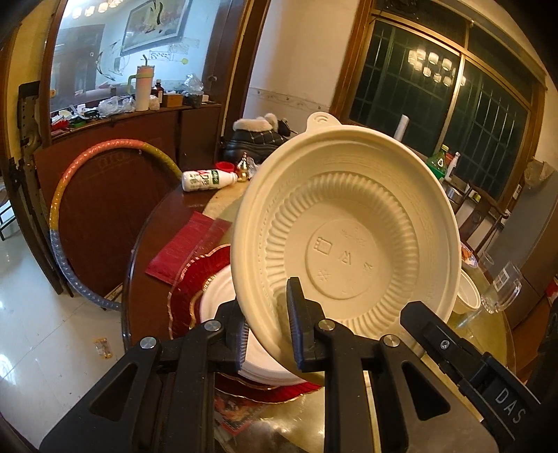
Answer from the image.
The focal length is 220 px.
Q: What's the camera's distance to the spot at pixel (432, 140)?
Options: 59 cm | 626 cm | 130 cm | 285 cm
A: 130 cm
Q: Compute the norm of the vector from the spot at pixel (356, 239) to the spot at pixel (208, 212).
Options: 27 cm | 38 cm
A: 38 cm
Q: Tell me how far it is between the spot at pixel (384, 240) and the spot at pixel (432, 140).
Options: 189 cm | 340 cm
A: 189 cm
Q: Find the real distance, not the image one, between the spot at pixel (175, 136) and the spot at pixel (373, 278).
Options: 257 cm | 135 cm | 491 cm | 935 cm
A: 135 cm
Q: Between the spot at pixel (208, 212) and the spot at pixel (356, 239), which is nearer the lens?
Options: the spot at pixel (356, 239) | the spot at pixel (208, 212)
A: the spot at pixel (356, 239)
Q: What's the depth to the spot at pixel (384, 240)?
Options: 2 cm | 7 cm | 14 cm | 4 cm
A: 14 cm
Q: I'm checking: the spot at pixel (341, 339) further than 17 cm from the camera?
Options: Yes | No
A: No
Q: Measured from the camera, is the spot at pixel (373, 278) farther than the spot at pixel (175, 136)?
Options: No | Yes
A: No
